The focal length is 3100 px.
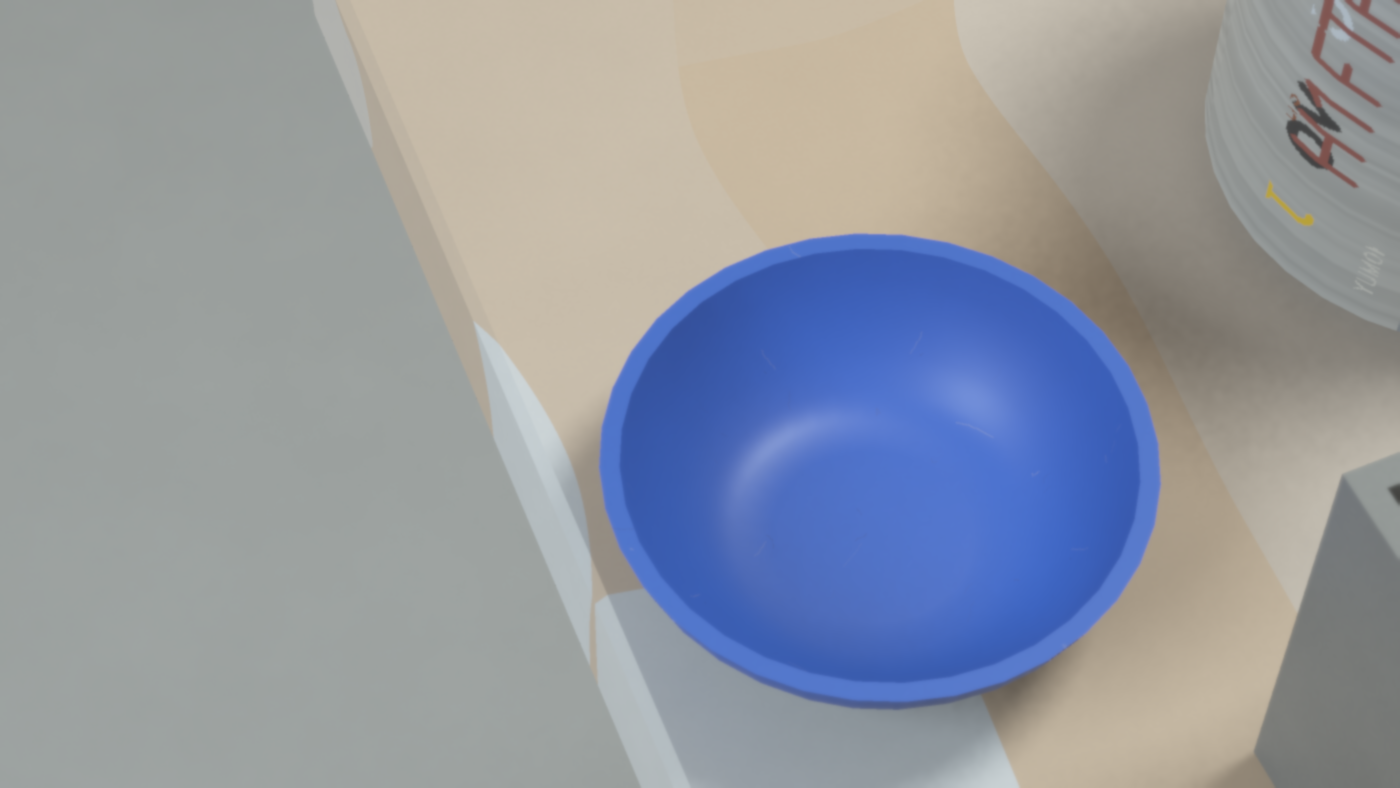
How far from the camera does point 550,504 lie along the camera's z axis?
0.49m

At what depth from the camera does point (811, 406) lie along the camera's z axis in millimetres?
486

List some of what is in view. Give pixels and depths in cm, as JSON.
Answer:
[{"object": "bowl", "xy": [879, 470], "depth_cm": 48.2}]

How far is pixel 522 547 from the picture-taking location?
1346 mm

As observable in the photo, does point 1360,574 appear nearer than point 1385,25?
Yes

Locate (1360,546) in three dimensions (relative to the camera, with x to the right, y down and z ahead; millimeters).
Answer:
(85, 20, 399)

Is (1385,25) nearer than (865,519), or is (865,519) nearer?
(1385,25)

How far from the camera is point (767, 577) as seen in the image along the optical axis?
470 mm

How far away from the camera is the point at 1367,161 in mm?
469

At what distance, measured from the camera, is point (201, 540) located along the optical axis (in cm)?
134.8

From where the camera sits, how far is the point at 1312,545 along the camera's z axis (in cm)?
47.9

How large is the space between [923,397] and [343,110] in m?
1.03

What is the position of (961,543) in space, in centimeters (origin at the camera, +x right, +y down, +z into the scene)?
(4.0, 2.3, 47.4)

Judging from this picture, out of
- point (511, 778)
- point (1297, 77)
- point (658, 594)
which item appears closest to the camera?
point (658, 594)

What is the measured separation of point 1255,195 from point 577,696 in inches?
32.80

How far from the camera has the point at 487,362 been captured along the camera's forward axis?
19.85 inches

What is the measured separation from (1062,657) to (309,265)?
1.00 metres

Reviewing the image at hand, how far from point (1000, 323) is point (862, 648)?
0.06 m
